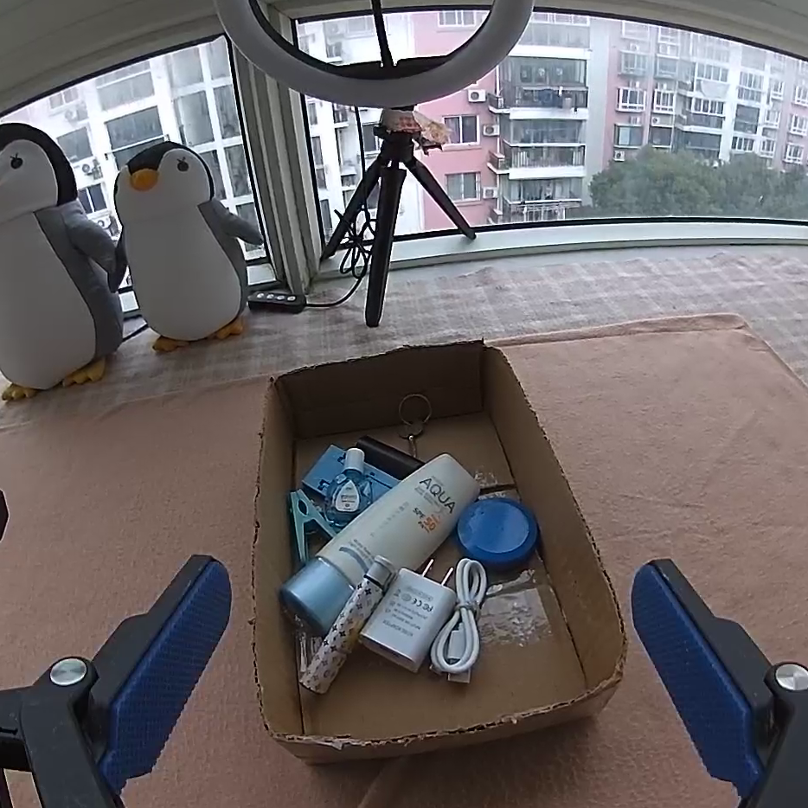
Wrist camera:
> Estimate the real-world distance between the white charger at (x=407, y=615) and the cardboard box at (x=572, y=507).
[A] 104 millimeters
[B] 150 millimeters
[A] 104 millimeters
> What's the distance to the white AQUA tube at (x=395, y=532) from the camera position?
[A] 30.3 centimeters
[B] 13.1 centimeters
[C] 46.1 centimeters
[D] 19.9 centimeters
[A] 30.3 centimeters
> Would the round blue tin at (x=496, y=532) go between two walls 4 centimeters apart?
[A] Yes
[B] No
[B] No
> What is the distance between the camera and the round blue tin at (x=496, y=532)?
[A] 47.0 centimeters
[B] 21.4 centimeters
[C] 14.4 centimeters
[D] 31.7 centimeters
[D] 31.7 centimeters
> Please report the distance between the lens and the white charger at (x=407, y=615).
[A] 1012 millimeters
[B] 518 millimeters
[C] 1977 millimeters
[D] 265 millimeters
[D] 265 millimeters
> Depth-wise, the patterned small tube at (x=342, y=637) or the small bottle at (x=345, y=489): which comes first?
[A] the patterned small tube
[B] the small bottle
[A] the patterned small tube
